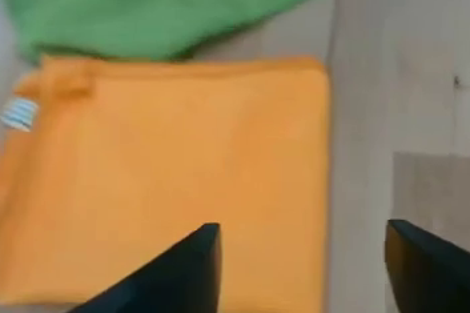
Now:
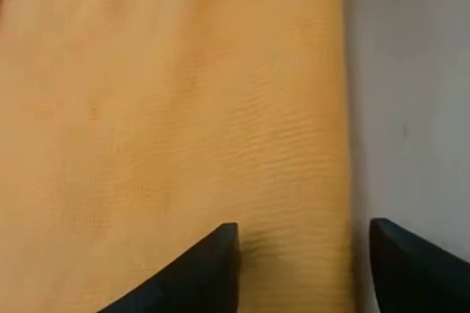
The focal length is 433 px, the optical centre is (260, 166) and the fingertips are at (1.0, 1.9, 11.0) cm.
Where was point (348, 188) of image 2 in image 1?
[323, 246]
